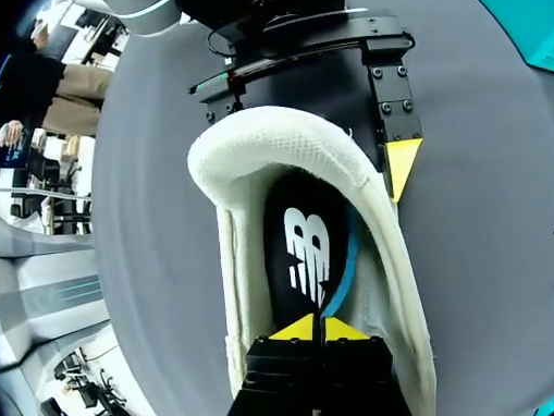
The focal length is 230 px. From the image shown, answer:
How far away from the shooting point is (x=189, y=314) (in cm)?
21.0

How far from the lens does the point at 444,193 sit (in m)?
0.126

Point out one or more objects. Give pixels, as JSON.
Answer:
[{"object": "black insole", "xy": [306, 248]}]

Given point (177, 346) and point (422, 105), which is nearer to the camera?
point (422, 105)

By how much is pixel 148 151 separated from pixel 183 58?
0.434 ft

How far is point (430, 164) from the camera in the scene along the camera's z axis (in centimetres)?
13.0

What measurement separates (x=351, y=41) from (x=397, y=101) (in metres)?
0.042

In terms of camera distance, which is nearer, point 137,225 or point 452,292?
point 452,292

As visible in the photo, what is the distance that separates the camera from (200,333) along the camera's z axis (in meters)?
0.204

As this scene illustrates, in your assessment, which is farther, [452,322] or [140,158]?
[140,158]

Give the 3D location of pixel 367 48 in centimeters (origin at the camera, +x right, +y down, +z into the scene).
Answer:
(4.1, -8.4, 9.0)

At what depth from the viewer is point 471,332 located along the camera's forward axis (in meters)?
0.107

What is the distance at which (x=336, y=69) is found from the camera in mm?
160

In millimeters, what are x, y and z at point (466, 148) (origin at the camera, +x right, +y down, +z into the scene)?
(132, -48, 119)

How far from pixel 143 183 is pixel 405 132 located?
0.272 metres

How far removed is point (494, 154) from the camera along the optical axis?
108 mm

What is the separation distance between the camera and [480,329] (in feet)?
0.341

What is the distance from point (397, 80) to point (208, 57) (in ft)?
0.729
